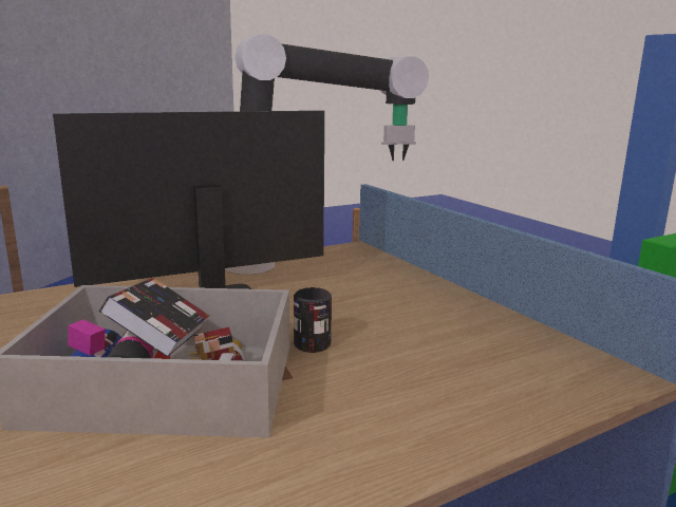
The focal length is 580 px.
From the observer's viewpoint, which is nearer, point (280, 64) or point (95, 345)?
point (95, 345)

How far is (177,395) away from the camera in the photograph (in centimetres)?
84.6

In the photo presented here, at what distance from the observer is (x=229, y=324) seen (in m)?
1.127

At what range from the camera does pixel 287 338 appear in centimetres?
110.8

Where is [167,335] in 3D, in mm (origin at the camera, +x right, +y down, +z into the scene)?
(-252, 121, 859)

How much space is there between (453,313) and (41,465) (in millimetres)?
868

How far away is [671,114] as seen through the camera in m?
2.260

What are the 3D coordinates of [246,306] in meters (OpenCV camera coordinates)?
(-0.175, 0.102, 1.115)

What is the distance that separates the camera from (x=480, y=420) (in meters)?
0.915

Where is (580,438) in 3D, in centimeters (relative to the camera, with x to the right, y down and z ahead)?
(37.7, 28.8, 90.4)

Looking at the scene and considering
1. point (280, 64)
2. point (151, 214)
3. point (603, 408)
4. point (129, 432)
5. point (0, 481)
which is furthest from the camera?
point (280, 64)

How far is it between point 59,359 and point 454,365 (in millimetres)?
669

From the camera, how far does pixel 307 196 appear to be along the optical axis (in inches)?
54.37

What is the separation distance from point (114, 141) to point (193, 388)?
0.580m

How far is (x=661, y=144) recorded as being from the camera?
90.85 inches

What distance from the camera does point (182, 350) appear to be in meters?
1.122

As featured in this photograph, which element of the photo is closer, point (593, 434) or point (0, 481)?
point (0, 481)

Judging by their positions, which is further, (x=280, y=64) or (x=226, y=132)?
(x=280, y=64)

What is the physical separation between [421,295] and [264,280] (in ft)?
1.337

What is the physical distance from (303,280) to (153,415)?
0.708 meters

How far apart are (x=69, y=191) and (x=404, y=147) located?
89.6 centimetres

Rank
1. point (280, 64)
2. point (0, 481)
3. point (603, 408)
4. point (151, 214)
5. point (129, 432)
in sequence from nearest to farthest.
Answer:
point (0, 481), point (129, 432), point (603, 408), point (151, 214), point (280, 64)

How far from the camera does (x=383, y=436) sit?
87.1 cm
